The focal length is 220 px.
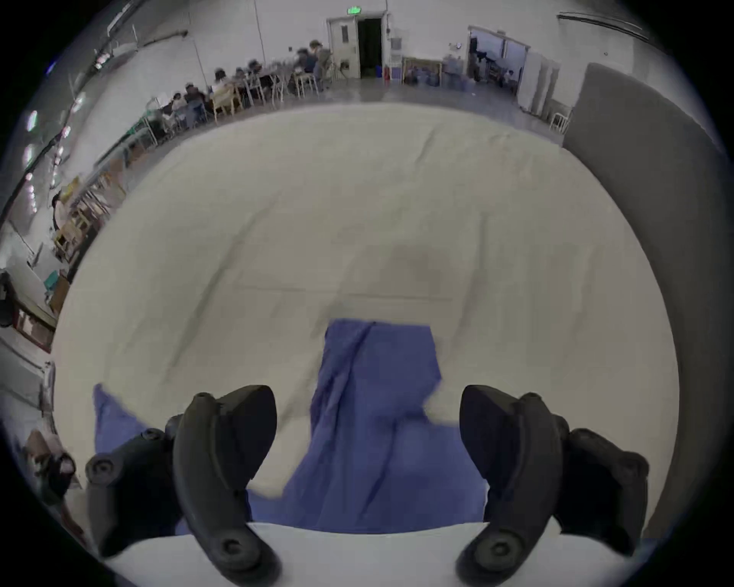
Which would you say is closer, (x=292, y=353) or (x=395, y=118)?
(x=292, y=353)

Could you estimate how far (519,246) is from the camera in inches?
9.95

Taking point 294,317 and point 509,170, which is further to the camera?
point 509,170

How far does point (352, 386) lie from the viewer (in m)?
0.179

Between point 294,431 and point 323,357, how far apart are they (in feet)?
0.243

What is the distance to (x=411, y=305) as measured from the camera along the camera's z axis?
0.709 ft

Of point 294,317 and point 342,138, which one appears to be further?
point 342,138

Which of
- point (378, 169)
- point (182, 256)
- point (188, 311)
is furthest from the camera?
point (378, 169)

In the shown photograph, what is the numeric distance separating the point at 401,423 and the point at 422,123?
27.34 inches

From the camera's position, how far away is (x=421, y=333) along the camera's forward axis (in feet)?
0.660

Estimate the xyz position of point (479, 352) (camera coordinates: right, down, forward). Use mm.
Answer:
(110, 56, 189)

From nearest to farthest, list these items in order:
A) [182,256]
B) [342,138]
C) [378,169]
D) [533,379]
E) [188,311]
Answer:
[533,379] → [188,311] → [182,256] → [378,169] → [342,138]

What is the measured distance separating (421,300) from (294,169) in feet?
1.130

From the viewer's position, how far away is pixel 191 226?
0.302 m

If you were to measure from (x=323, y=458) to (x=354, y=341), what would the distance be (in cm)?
11.0

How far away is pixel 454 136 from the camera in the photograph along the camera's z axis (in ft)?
1.447

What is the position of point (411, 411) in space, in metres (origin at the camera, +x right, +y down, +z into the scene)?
(0.039, 0.101, 0.167)

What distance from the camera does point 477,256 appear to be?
244 millimetres

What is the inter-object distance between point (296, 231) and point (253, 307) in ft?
0.377

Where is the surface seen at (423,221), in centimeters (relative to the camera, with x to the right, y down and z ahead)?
(7.5, -9.8, 27.5)

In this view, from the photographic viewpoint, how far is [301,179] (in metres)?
0.338

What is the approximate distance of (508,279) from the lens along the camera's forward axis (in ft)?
0.747

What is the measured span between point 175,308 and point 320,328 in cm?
21.5
